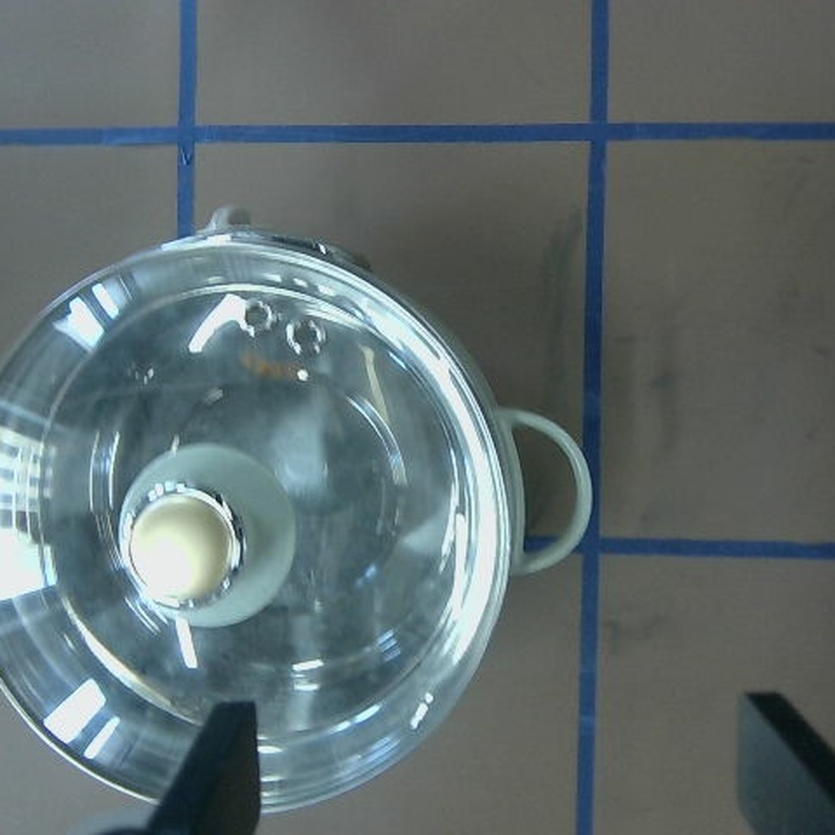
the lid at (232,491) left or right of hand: left
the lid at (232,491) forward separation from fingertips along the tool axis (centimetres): 14.0
